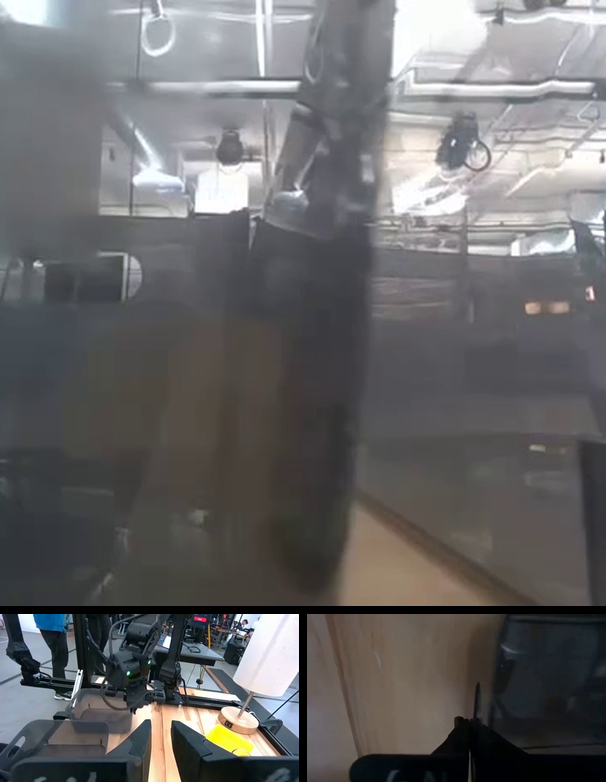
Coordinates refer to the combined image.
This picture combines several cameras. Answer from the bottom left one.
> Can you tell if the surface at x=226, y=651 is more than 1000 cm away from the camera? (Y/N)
N
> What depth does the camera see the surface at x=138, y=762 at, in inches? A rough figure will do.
2 in
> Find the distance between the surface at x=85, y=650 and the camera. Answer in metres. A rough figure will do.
0.57 m
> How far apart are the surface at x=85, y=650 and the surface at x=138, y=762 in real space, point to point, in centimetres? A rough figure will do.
61 cm
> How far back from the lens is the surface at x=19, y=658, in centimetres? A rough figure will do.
57 cm
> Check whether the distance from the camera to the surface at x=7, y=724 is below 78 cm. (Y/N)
N
